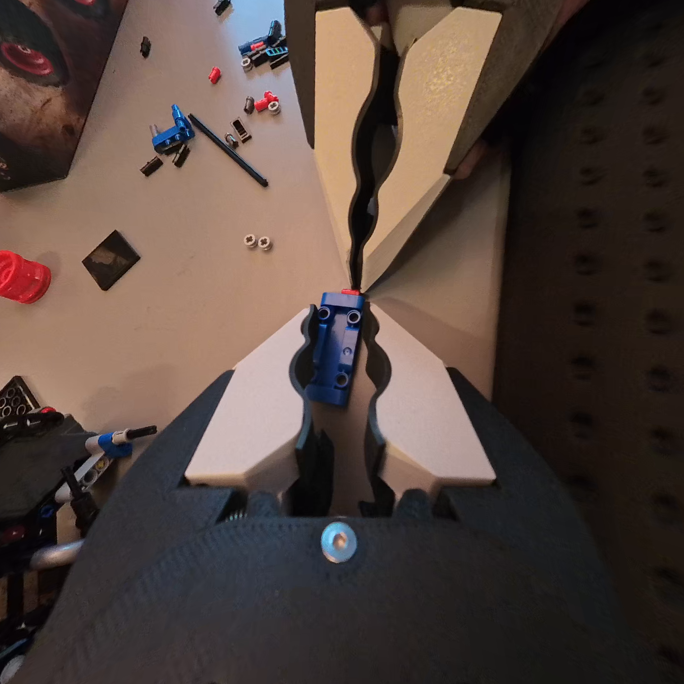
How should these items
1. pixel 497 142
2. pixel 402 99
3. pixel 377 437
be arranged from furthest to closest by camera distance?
pixel 497 142 > pixel 402 99 > pixel 377 437

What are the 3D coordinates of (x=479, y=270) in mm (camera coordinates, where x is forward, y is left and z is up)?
(146, -69, 36)

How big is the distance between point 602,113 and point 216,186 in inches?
8.36

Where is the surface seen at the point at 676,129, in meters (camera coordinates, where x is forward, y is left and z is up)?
(0.123, -0.143, 0.091)

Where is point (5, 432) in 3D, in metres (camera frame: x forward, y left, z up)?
(0.119, 0.139, -0.038)

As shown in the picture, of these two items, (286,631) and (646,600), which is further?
(646,600)

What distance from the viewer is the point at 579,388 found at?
4.26 inches

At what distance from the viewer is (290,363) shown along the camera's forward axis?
96 millimetres

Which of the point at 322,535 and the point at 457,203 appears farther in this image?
the point at 457,203

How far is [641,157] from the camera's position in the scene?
0.12m

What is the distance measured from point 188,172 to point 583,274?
0.24 metres

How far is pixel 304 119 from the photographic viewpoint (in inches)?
4.60

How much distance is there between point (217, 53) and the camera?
8.93 inches

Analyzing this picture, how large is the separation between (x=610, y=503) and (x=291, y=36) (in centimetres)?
20.0

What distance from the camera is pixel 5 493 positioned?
0.12 meters

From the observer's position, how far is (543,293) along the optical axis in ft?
0.40

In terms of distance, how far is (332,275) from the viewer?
16.2cm

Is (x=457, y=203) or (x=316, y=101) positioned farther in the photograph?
(x=457, y=203)

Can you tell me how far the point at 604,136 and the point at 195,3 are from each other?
0.34 metres

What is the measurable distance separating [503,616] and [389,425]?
0.04m

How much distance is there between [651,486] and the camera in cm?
9.7

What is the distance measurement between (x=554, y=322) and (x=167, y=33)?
0.37 metres

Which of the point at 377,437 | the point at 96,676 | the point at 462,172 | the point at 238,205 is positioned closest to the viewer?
the point at 96,676
